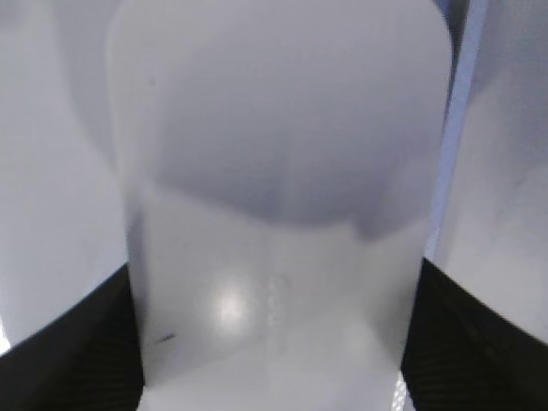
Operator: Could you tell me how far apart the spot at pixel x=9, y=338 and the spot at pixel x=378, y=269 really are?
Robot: Straight line: 12.4 centimetres.
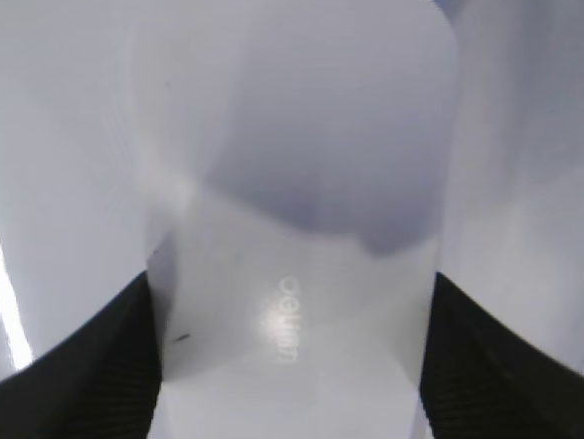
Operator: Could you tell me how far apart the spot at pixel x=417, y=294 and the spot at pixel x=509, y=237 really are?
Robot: Straight line: 10.7 centimetres.
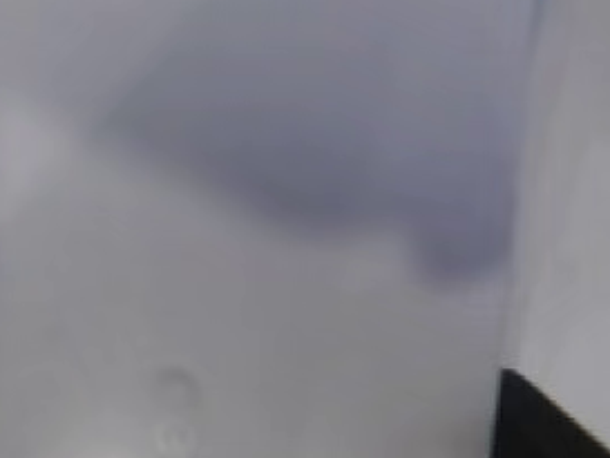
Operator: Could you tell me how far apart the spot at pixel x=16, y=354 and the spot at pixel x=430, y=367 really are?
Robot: Straight line: 3.8 centimetres.
